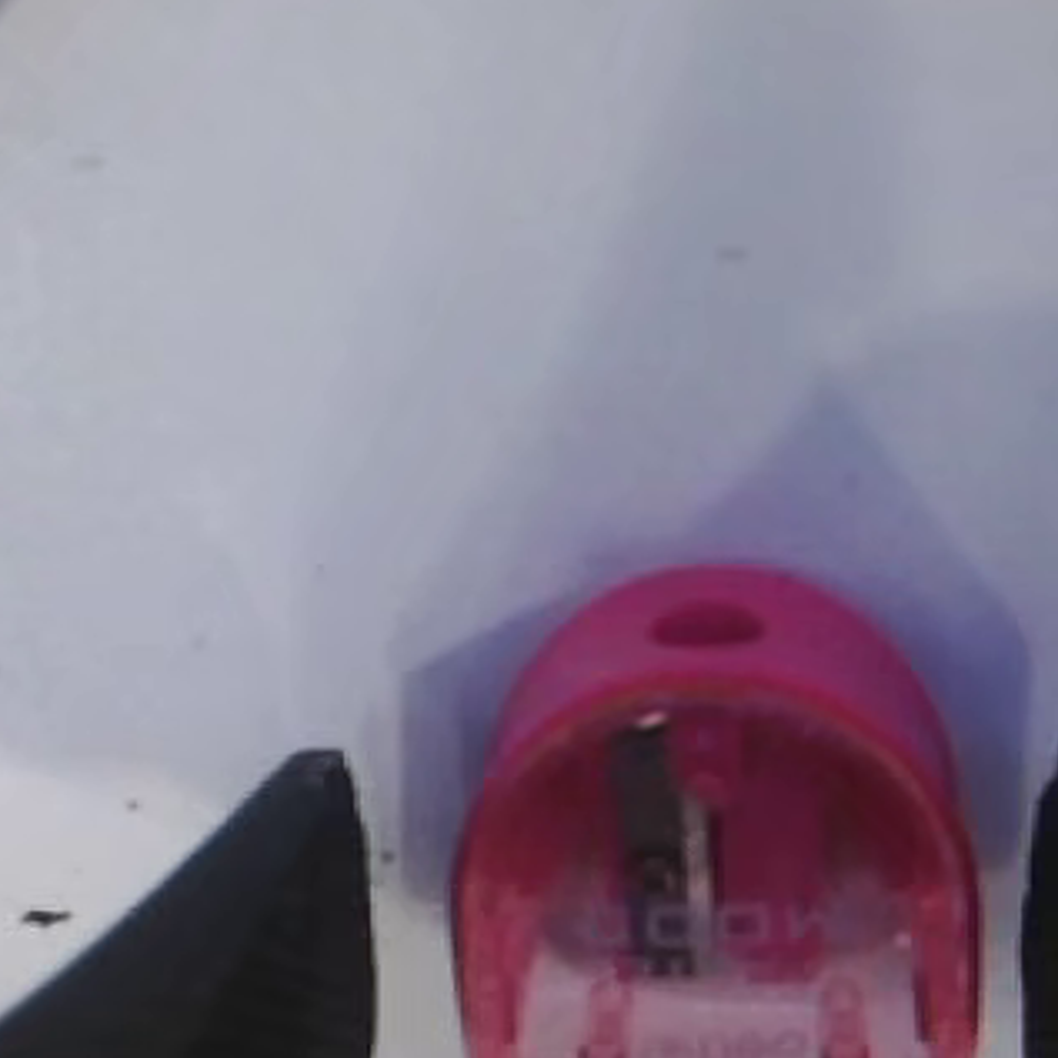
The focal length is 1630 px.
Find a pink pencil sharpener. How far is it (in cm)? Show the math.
Location: (715, 886)
Edge pixels: (462, 851), (969, 851)
Size in pixels = 969 − 462 = 507 px
Physical size ≈ 3.4 cm
Distance from the camera = focal length × physical size ÷ size in pixels = 1630 × 3.4 ÷ 507 = 10.9 cm
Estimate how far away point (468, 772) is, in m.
0.129
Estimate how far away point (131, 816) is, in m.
0.132
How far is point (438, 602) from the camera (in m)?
0.124
